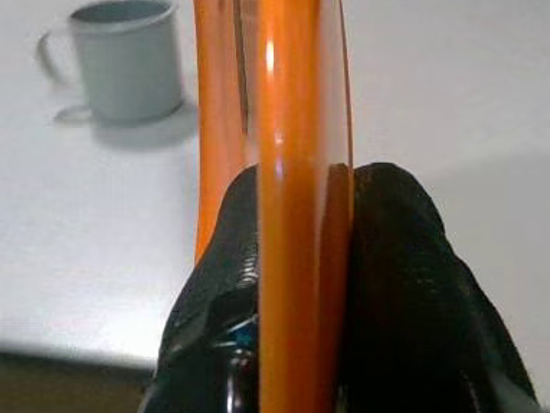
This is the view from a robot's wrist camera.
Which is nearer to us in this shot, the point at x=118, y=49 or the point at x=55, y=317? point at x=55, y=317
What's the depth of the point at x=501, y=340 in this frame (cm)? 6
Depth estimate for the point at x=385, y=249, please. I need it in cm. 7
